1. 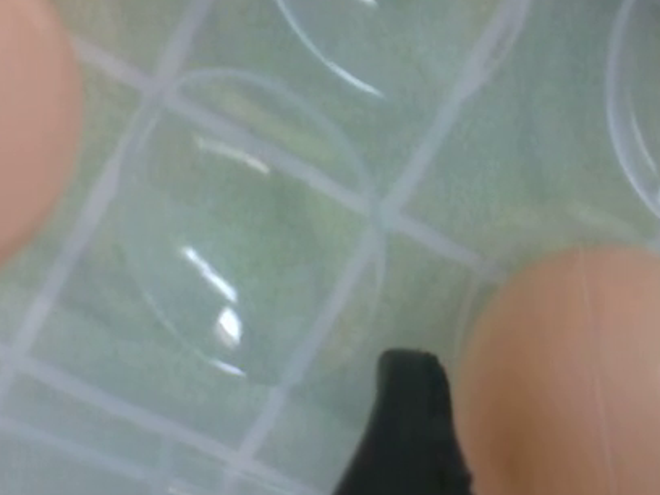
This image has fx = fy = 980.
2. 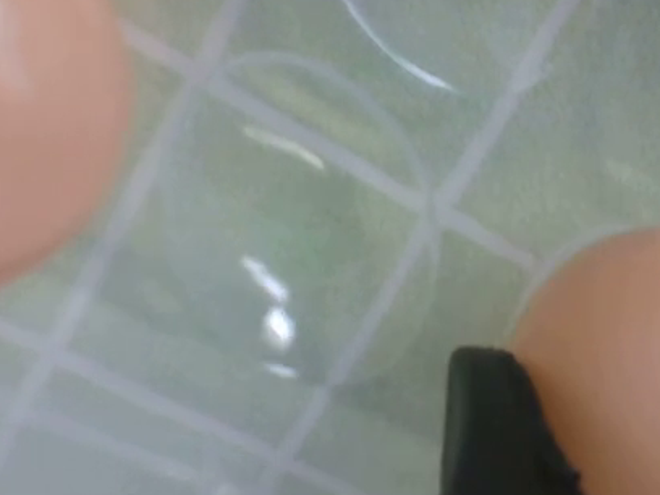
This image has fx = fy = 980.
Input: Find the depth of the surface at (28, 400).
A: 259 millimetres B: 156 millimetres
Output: B: 156 millimetres
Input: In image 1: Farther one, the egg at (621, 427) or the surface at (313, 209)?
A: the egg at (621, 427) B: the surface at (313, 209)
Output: B: the surface at (313, 209)
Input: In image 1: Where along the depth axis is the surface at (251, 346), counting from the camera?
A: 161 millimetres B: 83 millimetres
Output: A: 161 millimetres
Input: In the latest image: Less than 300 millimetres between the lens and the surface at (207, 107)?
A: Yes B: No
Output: A: Yes
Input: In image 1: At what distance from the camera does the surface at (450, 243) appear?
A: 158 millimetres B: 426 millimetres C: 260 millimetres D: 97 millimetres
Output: A: 158 millimetres
